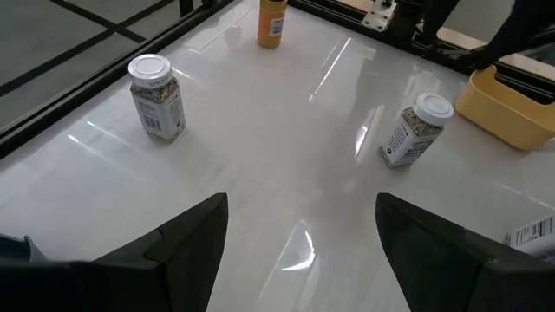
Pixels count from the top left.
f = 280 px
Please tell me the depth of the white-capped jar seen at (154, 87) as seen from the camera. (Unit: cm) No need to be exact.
About 31 cm.
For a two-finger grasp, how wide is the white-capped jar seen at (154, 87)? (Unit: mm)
Looks like 54 mm.
